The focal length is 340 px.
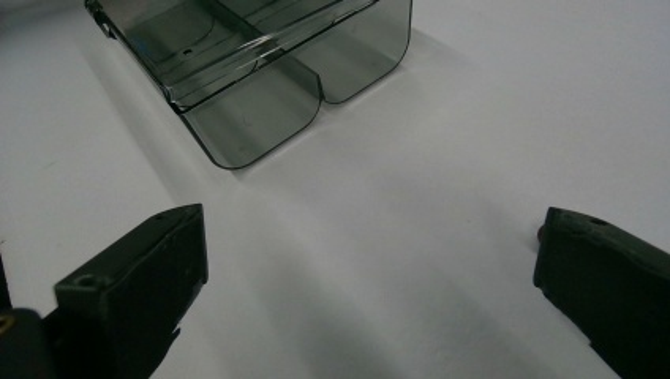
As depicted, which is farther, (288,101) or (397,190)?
(288,101)

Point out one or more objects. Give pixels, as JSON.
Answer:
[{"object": "box", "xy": [261, 101]}]

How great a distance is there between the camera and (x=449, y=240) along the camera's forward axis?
132 millimetres

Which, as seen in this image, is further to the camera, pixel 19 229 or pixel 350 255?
pixel 19 229

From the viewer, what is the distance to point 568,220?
74 millimetres

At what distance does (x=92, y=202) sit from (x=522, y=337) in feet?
0.63

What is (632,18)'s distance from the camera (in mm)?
193

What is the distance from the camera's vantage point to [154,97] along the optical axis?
0.21 meters

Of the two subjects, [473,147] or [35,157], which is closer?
[473,147]

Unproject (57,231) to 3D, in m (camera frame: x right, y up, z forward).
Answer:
(-0.129, -0.020, 0.159)

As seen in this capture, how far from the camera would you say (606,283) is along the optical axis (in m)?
0.07

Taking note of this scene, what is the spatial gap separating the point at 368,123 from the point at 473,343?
107 mm

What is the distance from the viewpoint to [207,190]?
162 millimetres

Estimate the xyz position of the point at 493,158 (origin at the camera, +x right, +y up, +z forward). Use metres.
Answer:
(0.070, 0.014, 0.151)

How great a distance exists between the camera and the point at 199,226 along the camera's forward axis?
0.268ft

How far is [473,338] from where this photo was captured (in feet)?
0.37

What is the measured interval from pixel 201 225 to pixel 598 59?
0.688 ft

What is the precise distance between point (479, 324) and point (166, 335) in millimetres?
95
